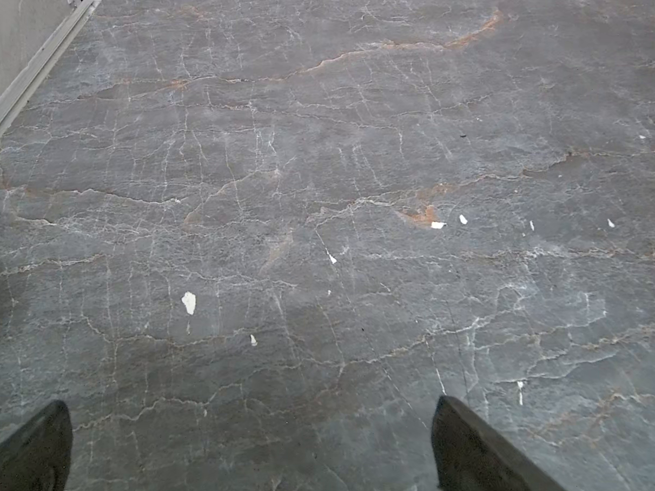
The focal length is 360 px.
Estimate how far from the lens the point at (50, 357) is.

approx. 140 millimeters

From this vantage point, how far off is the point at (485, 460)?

approx. 85 millimeters

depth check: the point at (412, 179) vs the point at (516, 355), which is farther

the point at (412, 179)

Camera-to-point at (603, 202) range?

approx. 231 millimeters

